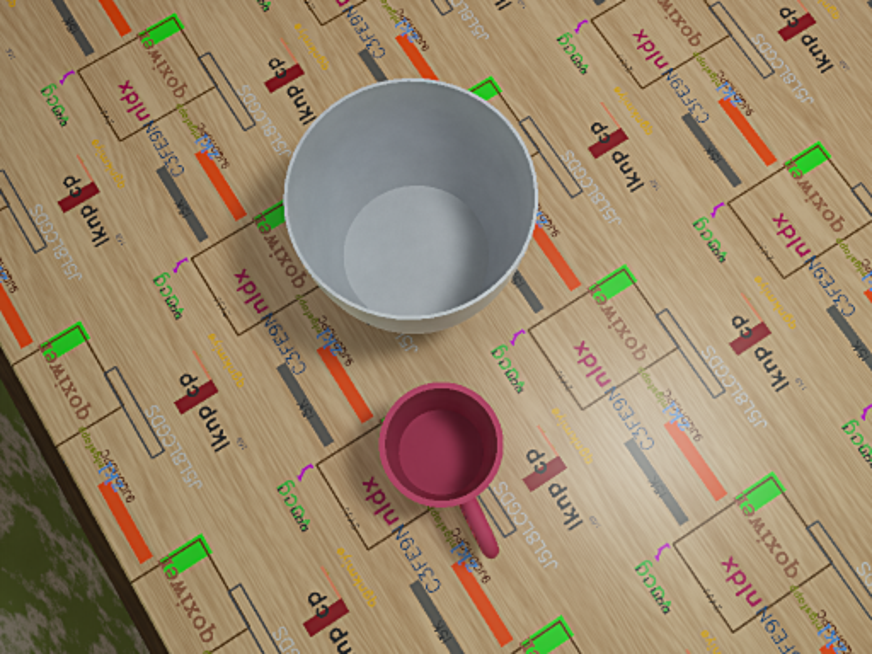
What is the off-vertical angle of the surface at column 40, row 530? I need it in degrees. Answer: 0
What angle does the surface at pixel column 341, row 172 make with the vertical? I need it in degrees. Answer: 12
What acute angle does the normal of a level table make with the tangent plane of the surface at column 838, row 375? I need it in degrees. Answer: 90
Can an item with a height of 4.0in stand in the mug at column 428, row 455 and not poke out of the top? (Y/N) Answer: N
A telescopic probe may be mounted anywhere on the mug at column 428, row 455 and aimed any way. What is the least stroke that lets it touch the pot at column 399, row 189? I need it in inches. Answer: 1.2
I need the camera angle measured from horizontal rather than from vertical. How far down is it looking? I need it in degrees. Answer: 78
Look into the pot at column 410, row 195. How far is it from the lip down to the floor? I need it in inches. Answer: 4.3
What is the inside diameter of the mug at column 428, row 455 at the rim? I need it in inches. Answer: 2.5
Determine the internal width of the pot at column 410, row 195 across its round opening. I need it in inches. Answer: 5.3
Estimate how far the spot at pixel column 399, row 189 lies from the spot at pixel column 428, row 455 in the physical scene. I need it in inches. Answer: 7.0
